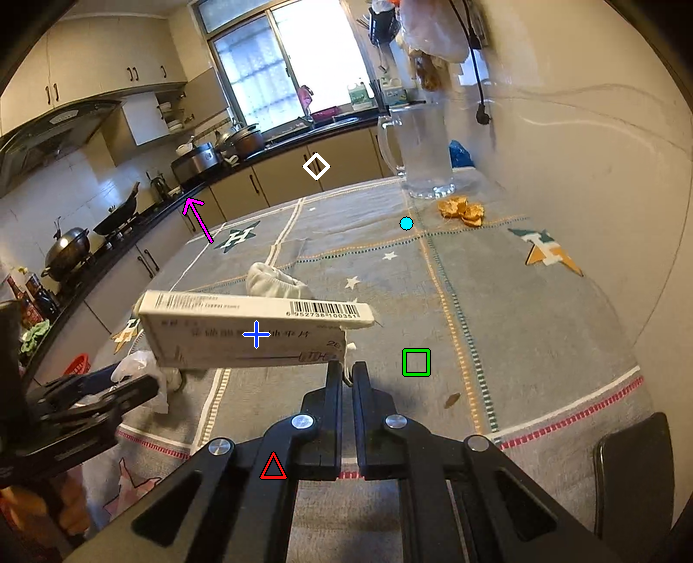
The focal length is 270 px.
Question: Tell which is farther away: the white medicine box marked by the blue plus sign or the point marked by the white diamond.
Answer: the point marked by the white diamond

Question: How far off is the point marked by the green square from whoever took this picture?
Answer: 17.9 cm

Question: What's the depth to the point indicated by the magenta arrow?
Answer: 132.0 cm

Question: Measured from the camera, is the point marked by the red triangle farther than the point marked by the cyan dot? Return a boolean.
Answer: false

